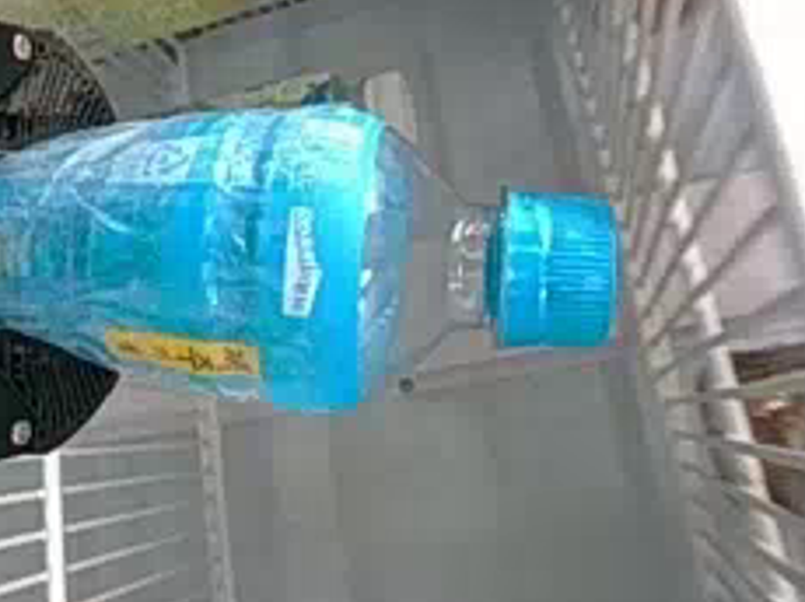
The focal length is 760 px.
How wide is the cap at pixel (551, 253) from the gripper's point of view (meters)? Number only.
0.024
